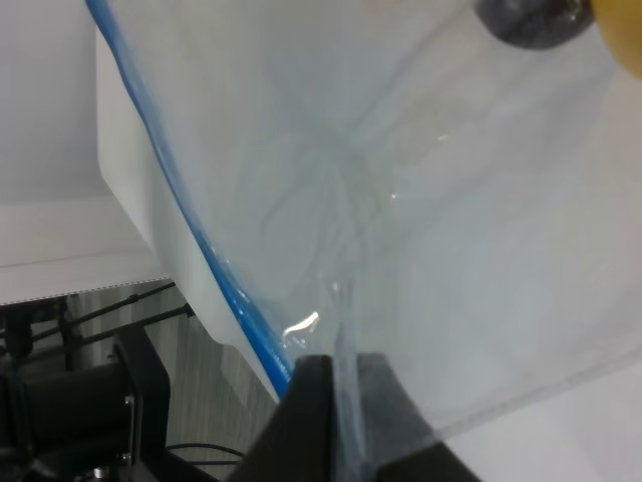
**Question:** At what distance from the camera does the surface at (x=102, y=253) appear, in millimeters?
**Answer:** 1001 mm.

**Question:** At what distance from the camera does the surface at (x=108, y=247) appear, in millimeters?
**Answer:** 994 mm.

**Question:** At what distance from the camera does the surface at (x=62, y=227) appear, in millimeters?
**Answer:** 933 mm.

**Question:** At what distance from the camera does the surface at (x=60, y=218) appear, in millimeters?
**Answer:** 920 mm.

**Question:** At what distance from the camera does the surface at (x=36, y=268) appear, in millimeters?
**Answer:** 971 mm.

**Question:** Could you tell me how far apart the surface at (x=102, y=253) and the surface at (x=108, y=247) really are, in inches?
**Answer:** 0.7 in.

